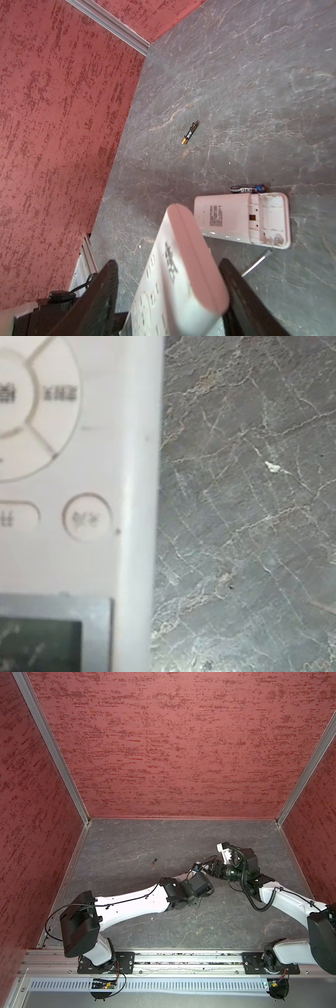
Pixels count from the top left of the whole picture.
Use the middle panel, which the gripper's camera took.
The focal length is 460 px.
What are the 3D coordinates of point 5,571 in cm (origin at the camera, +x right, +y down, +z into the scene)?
(-2.6, 1.1, 7.3)

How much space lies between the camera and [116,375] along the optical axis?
7.3 cm

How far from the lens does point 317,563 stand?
0.868 ft

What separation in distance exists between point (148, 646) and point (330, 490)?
0.203m

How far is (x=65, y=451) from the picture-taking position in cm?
7.3

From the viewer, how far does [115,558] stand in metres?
0.077

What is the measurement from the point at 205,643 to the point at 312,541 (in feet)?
0.231

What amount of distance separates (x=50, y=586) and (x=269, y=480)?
0.196 m

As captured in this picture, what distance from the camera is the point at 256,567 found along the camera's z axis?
9.97 inches

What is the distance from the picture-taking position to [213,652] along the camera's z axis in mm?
242

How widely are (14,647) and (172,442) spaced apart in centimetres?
17.7

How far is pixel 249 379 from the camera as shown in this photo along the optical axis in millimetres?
260

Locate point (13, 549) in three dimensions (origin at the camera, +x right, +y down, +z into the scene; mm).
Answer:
(-24, 7, 73)

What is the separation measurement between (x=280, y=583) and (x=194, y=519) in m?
0.049

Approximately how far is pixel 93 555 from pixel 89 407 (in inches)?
0.88

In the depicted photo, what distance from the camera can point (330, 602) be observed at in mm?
265

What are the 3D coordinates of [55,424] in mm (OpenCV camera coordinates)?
(-17, -12, 72)

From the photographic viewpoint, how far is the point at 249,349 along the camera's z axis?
26.1 cm
